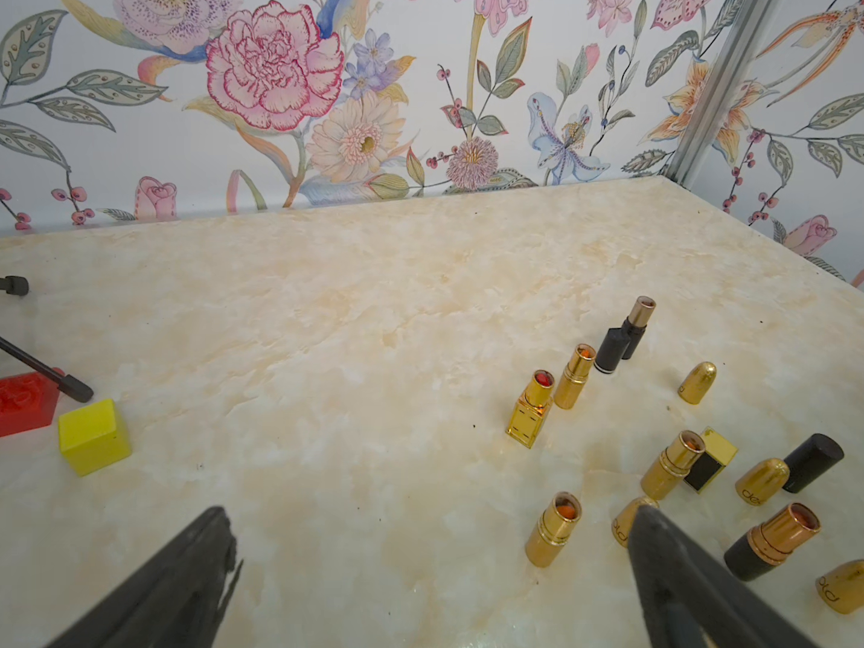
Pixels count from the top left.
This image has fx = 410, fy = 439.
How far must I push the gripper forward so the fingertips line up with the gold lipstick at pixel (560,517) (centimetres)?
Still 8.7 centimetres.
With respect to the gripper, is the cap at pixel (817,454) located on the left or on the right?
Pretty sure it's right.
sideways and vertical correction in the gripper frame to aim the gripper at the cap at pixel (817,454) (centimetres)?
Aligning the claw with the cap at pixel (817,454) in the gripper frame takes 28.4 centimetres right and 14.2 centimetres down.
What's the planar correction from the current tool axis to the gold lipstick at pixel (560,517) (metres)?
It's 0.071 metres right and 0.114 metres down in the gripper's frame.
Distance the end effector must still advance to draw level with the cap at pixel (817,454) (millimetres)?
Approximately 156 millimetres.
